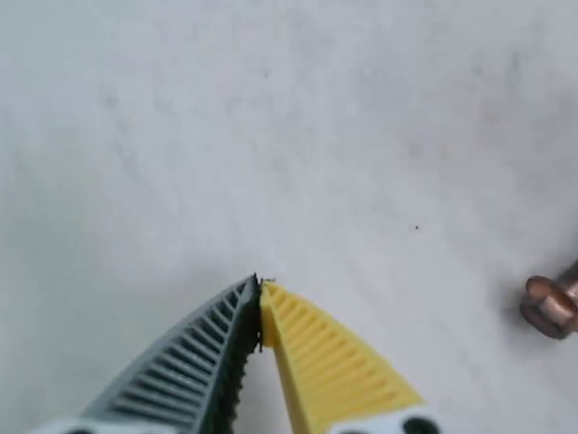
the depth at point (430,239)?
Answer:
approximately 14.5 centimeters
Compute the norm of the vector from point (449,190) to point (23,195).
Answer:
approximately 16.4 centimeters
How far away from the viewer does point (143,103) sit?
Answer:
approximately 17.2 centimeters
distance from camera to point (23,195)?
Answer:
approximately 17.1 centimeters
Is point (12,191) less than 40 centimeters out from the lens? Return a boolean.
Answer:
true
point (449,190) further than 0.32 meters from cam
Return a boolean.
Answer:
false
